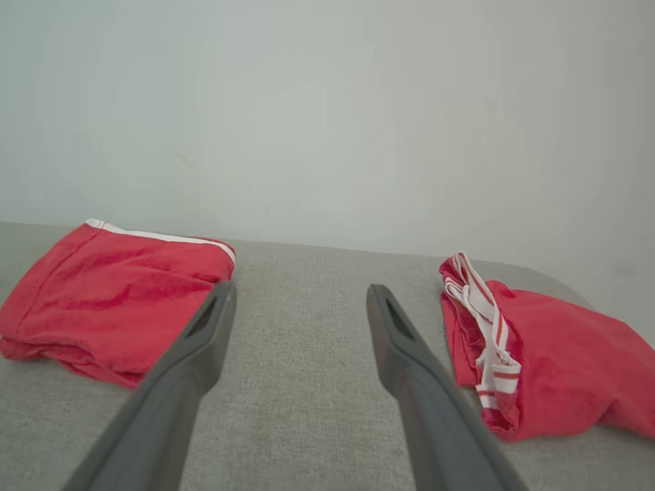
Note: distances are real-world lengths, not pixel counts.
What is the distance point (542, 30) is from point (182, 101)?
0.57 meters

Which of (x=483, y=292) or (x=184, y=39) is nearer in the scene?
(x=483, y=292)

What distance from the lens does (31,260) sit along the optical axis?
0.35 meters

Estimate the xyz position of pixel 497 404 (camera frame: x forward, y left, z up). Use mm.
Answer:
(223, -110, -103)

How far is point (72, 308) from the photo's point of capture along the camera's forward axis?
22.4 centimetres

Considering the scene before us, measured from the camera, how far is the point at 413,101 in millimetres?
547

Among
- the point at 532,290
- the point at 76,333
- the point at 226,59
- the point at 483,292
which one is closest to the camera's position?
the point at 76,333

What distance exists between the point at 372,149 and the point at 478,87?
0.18 metres

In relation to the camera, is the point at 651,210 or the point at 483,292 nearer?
the point at 483,292

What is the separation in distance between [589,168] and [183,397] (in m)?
0.72

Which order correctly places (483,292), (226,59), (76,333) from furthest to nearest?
1. (226,59)
2. (483,292)
3. (76,333)

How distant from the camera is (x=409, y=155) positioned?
1.917ft

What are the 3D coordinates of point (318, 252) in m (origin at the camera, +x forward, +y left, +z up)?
(0.426, 0.012, -0.009)

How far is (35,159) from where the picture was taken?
2.054 feet

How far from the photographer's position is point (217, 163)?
0.60 metres

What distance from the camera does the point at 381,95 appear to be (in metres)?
0.55

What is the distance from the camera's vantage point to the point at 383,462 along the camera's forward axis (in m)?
0.20

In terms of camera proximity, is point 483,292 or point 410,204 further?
point 410,204

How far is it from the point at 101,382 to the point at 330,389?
0.524ft

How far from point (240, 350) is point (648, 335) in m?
0.90

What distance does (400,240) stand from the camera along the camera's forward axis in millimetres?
655

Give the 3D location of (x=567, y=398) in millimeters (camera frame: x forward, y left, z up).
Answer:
(224, -156, -100)

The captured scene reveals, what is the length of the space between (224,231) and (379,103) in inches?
14.63
